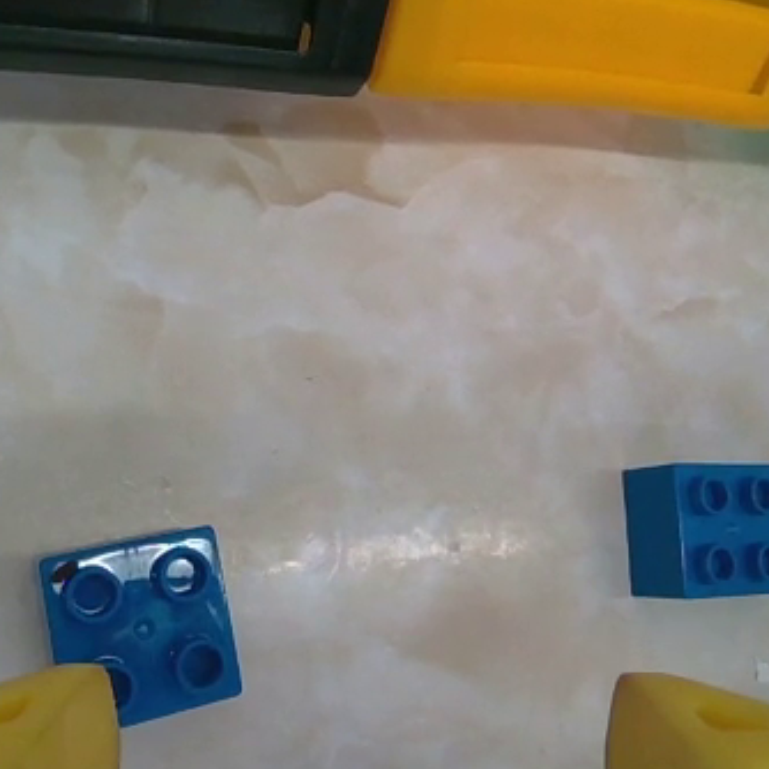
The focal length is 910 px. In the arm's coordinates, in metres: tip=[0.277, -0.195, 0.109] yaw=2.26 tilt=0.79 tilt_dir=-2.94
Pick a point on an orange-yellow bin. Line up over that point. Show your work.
Orange-yellow bin: at (710, 3)
Where the gripper would land: (182, 662)
Offset right in the picture ≈ 0.109 m
Offset up in the picture ≈ 0.145 m
Picture right, in the arm's axes = (cos(yaw), sin(yaw)) = (cos(2.26), sin(2.26)) = (-0.636, 0.772)
Picture up, in the arm's axes = (-sin(yaw), cos(yaw)) = (-0.772, -0.636)
Move = offset right · picture right + offset up · picture up = 0.109 · (-0.636, 0.772) + 0.145 · (-0.772, -0.636) = (-0.181, -0.008) m
New position = tip + move = (0.277, -0.195) + (-0.181, -0.008) = (0.096, -0.203) m
Length of the move = √((-0.181)² + (-0.008)²) = 0.181 m
Lined up before the move (within 0.02 m)? 0.181 ≥ 0.02, so no
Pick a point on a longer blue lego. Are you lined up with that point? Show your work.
Longer blue lego: at (717, 528)
Where the gripper would land: (182, 662)
Offset right in the picture ≈ 0.127 m
Offset up in the picture ≈ 0.027 m
Picture right, in the arm's axes = (cos(yaw), sin(yaw)) = (cos(2.26), sin(2.26)) = (-0.636, 0.772)
Picture up, in the arm's axes = (-sin(yaw), cos(yaw)) = (-0.772, -0.636)
Move = offset right · picture right + offset up · picture up = 0.127 · (-0.636, 0.772) + 0.027 · (-0.772, -0.636) = (-0.102, 0.081) m
New position = tip + move = (0.277, -0.195) + (-0.102, 0.081) = (0.175, -0.114) m
Length of the move = √((-0.102)² + 0.081²) = 0.130 m
Lined up (within 0.02 m)? 0.130 ≥ 0.02, so no
